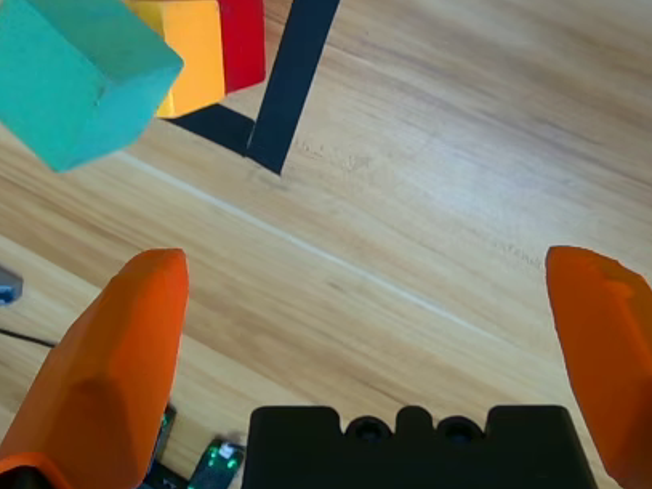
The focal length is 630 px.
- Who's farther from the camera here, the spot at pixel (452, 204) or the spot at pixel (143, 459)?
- The spot at pixel (452, 204)
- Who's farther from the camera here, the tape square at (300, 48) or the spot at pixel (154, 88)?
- The tape square at (300, 48)
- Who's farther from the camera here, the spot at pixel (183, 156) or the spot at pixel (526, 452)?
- The spot at pixel (183, 156)
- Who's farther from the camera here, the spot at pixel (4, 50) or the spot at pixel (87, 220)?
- The spot at pixel (87, 220)
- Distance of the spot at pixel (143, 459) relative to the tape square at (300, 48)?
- 20.9 centimetres
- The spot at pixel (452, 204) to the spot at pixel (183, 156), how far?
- 13.9 centimetres
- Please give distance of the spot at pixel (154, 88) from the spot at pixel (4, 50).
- 4.4 centimetres
